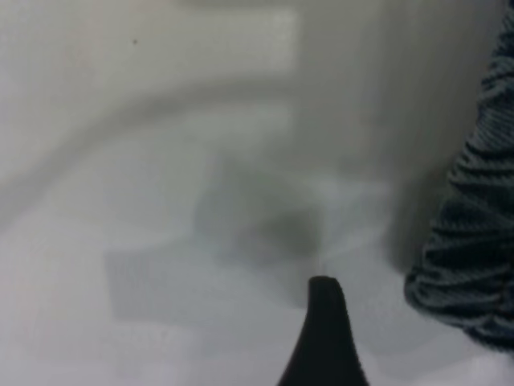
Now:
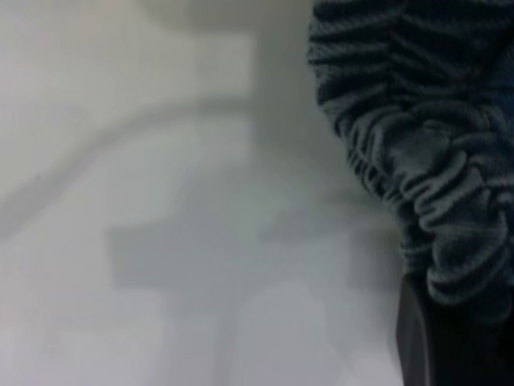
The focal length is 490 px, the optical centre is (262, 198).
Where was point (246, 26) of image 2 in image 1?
out of view
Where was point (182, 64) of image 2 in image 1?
out of view
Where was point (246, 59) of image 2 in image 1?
out of view
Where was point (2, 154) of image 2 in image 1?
out of view
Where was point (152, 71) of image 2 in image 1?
out of view
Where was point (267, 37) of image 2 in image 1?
out of view
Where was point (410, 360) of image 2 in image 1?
on the gripper
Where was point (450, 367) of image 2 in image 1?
on the gripper
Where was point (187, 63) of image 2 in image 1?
out of view
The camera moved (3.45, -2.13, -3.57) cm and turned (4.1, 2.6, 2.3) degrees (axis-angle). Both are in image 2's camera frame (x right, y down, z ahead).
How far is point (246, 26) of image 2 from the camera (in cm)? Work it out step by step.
Same point in image 1: out of view, so can't triangulate
Depth by eye: about 12.6 cm
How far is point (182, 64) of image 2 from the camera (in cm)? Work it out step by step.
Same point in image 1: out of view, so can't triangulate
Depth by eye: about 12.7 cm
